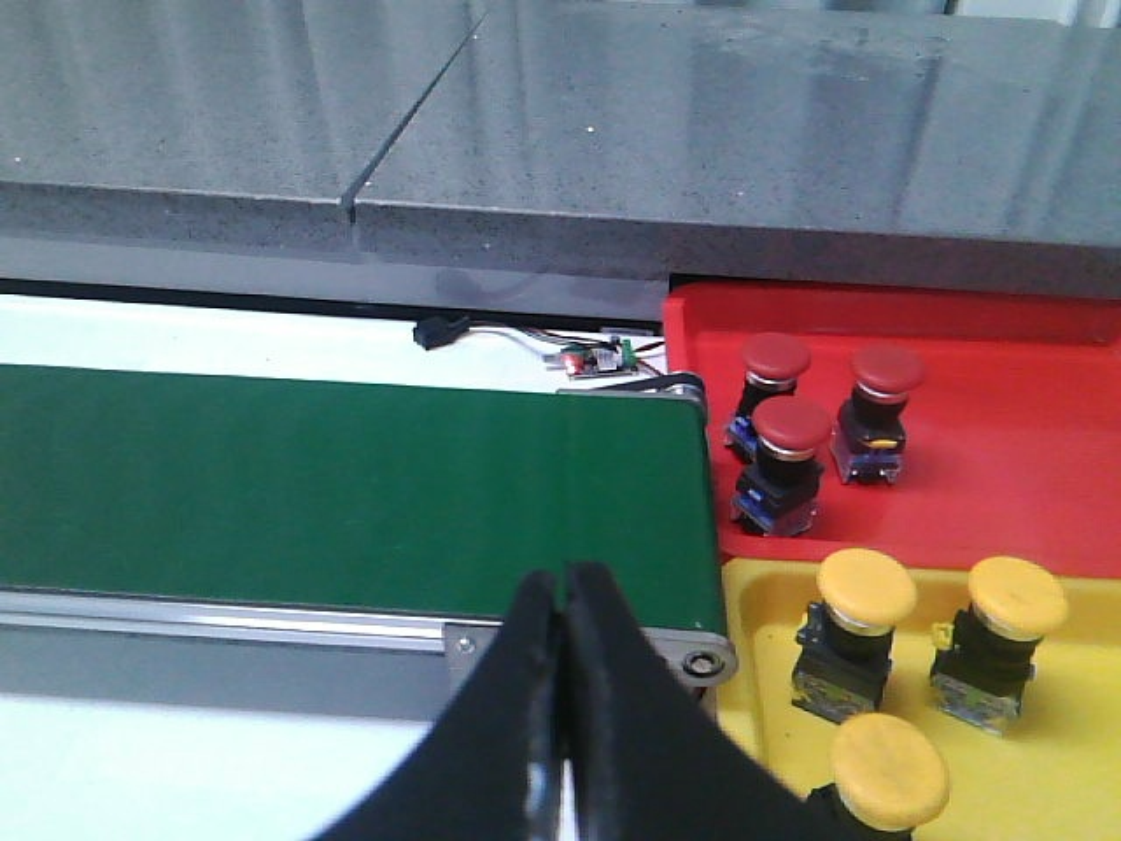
### How far away from the viewer does the red tray at (1013, 416) sit?
Options: 97.8 centimeters | 54.0 centimeters
54.0 centimeters

### The red button at (773, 354) — depth?
Options: 46.5 centimeters | 25.4 centimeters
46.5 centimeters

### the red button at (773, 354) how wide
Options: 3.5 centimeters | 1.6 centimeters
3.5 centimeters

### When you look at this picture and think about how far things are from the camera, which would you say is nearer, the yellow button at (888, 771) or the yellow tray at (1044, 780)?
Options: the yellow tray | the yellow button
the yellow button

